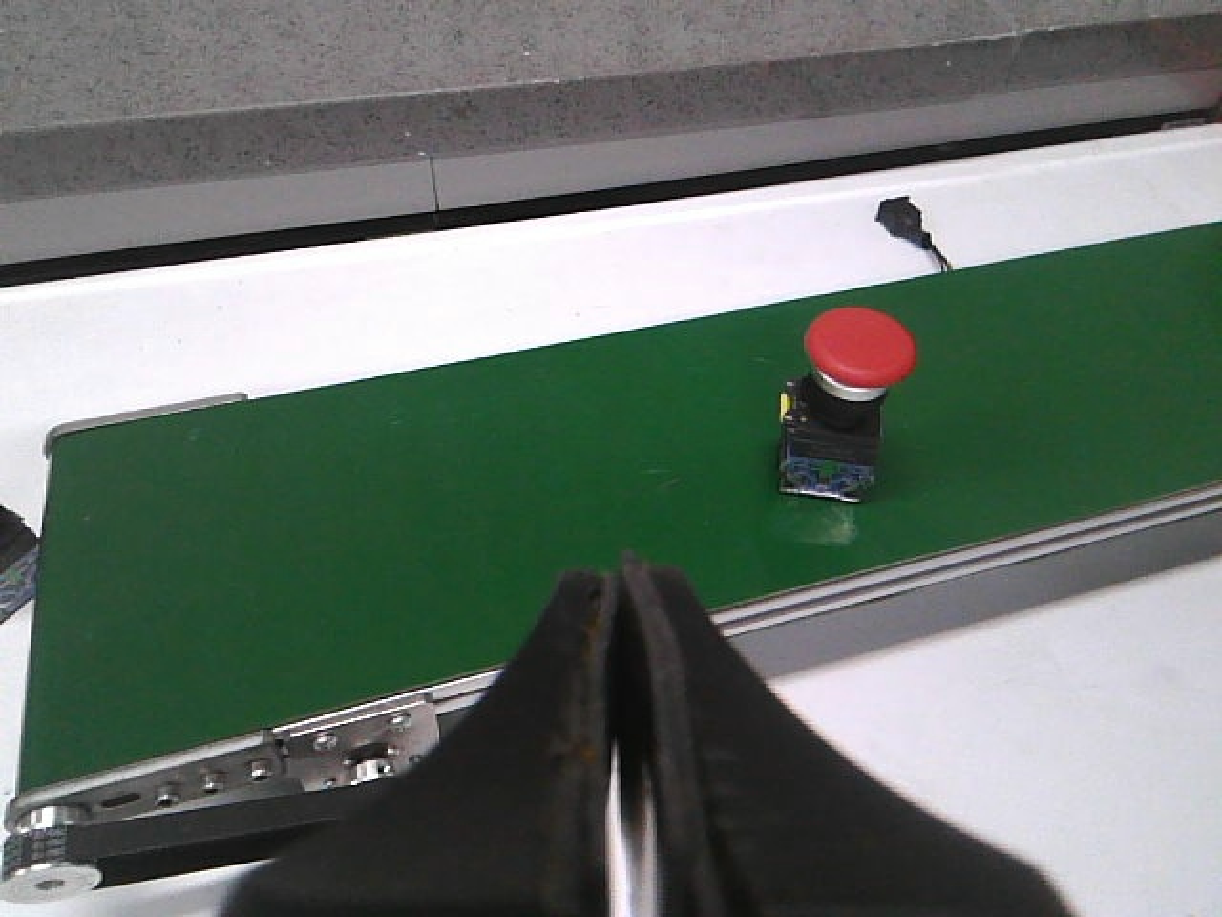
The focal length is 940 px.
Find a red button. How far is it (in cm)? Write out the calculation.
Position in the image: (860, 344)
Endpoints: (806, 346), (915, 346)
Size in the image = 915 − 806 = 109 px
Real size ≈ 3.8 cm
Distance from the camera = focal length × real size / size in the image = 940 × 3.8 / 109 = 32.8 cm
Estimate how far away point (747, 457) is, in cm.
39.5
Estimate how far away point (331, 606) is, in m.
0.340
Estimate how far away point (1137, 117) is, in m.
0.695
